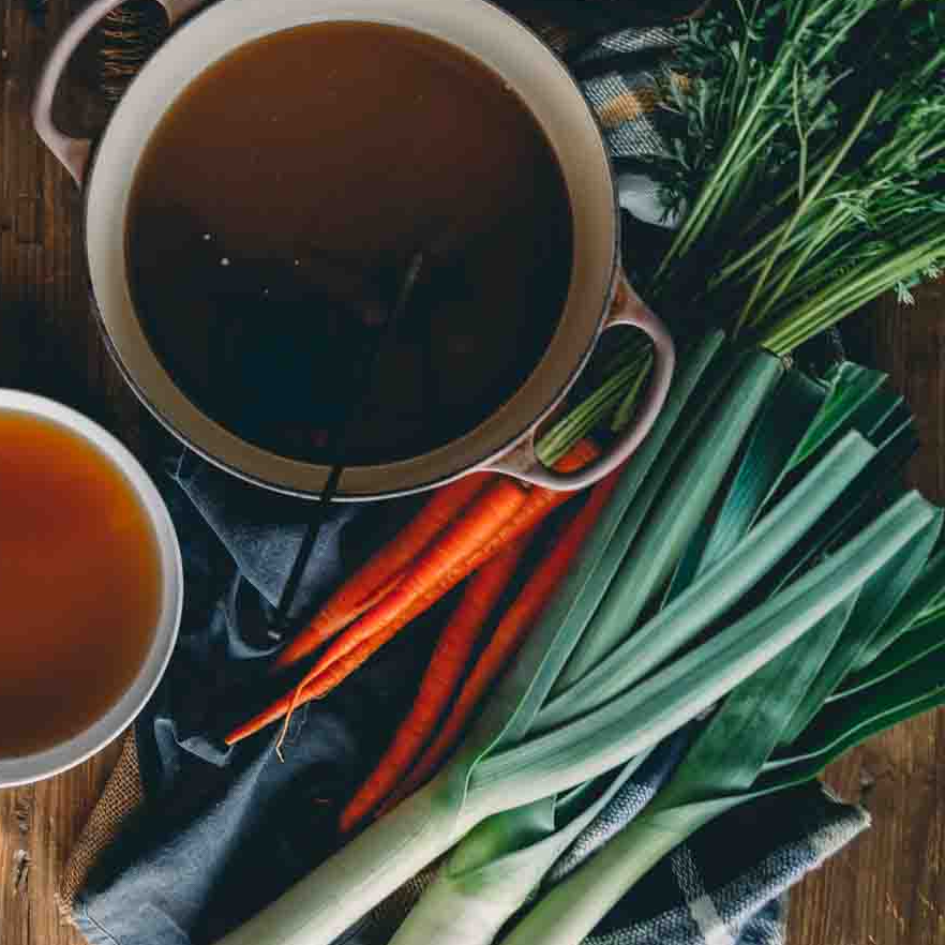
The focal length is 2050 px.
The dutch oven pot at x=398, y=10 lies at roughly 91.0 cm from the camera.
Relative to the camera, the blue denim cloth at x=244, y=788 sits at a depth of 96.0 cm.
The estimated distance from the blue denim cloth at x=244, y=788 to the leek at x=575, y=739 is 15.8 cm.
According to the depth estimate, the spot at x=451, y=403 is 91.9 cm from the camera.
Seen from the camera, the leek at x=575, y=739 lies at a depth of 92.0 cm.
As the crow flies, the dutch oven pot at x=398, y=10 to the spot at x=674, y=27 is 12.9 cm.
